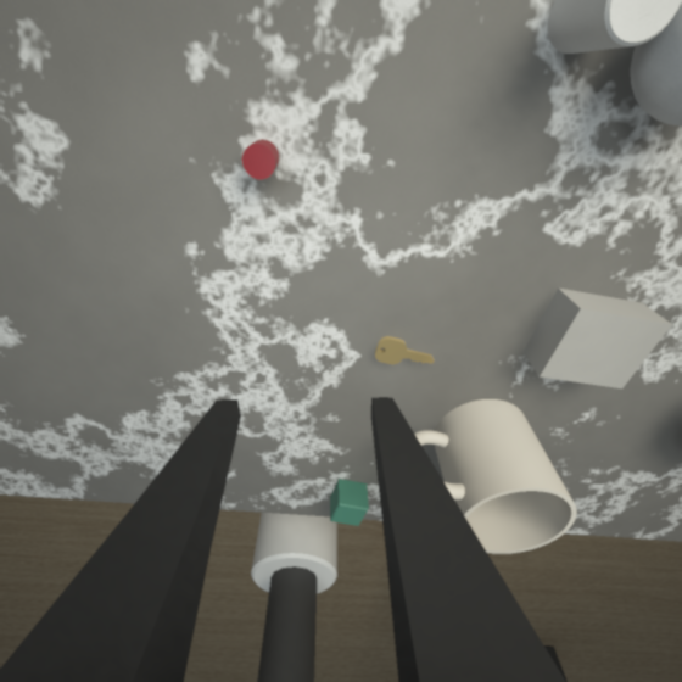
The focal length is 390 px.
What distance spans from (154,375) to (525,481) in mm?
259

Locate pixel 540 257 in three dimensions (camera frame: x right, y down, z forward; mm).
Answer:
(120, -50, 233)

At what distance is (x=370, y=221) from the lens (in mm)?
220

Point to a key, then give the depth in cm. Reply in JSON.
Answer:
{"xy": [398, 352], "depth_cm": 26.7}

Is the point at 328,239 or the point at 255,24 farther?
the point at 328,239

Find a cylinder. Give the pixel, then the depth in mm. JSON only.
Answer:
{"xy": [607, 23], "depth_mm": 137}

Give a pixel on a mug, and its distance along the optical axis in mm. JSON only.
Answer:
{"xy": [495, 467], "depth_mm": 249}

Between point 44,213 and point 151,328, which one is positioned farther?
point 151,328

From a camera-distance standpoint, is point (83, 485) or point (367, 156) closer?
point (367, 156)

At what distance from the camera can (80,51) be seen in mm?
175

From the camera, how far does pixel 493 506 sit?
301 millimetres

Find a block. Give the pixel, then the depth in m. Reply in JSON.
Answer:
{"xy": [593, 339], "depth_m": 0.234}

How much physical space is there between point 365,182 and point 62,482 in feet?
1.193

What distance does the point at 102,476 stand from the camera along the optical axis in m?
0.341

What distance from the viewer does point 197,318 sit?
0.253 metres

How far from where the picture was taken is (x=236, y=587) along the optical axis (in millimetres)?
2026

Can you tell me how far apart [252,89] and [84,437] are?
289mm

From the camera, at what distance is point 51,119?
19.0 cm

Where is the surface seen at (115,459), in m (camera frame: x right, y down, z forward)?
(-0.192, 0.101, 0.329)

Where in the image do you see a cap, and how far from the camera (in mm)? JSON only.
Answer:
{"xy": [261, 158], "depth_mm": 185}

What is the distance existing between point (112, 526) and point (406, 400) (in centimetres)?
191.8

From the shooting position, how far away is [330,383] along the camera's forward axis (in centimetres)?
28.5
